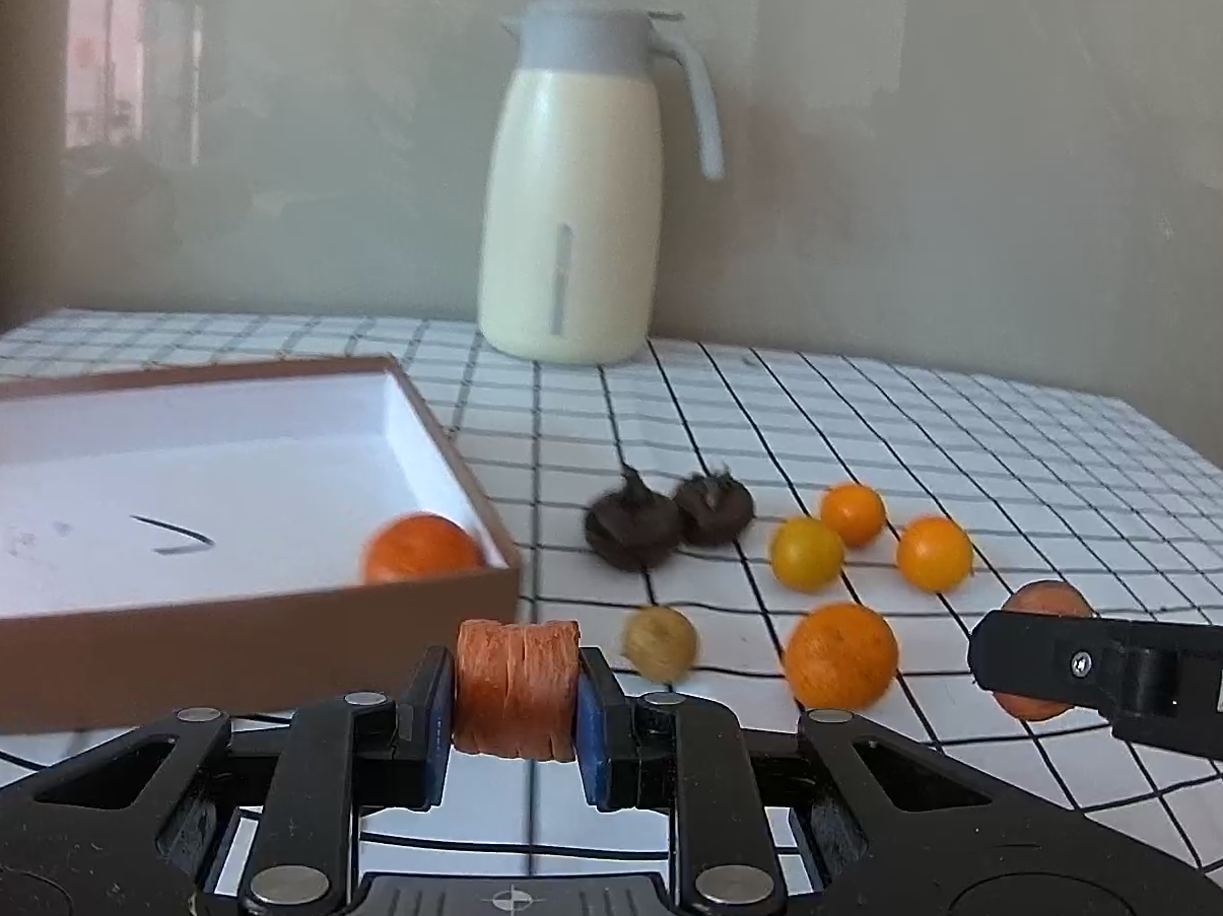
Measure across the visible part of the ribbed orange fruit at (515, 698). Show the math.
Actual size ≈ 2.6 cm
Endpoints: (514, 758), (518, 624)
Size in the image = √((518 - 514)² + (758 - 624)²) = 134 px
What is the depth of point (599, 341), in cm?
53.4
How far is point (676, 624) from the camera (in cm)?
24.3
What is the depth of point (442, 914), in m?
0.058
